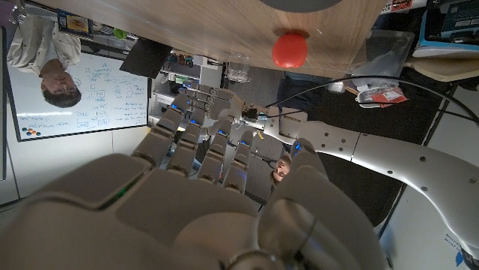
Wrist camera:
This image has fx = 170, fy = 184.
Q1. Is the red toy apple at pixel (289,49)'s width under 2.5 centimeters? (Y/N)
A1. N

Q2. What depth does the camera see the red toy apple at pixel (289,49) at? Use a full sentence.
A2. The distance from the camera to the red toy apple at pixel (289,49) is 28.2 centimeters.

